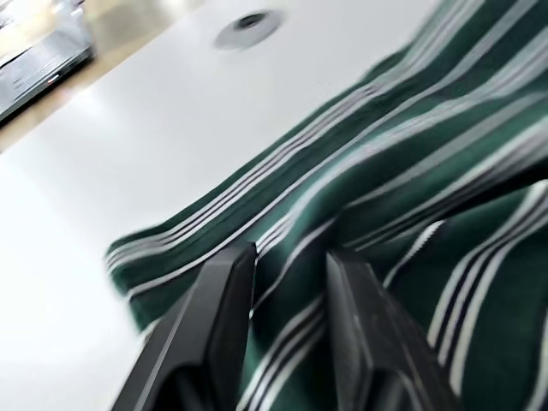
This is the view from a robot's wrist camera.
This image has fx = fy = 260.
If I'm looking through this camera, how far away is the cloth located at column 360, row 222? Roughly is fine.
Around 9 cm
Which one is less deep in the scene, the spot at column 496, row 85 or the spot at column 389, row 327?
The spot at column 389, row 327
What's the camera's distance to the spot at column 488, row 370? Roughly is fine.
Around 6 cm
Estimate depth: the spot at column 308, row 149. Roughly is fine.
Around 11 cm
I'd like the distance from the camera to the spot at column 243, row 223. Roughly is fine.
Around 11 cm
Judging from the image, how far is the spot at column 389, row 327 from the spot at column 308, row 149? Roughly is fine.
Around 8 cm
what depth is the spot at column 422, row 29 at
Roughly is fine.
Around 11 cm
In the actual world, the spot at column 488, row 370 is how far from the cloth located at column 360, row 222? Roughly is fine.
Around 5 cm
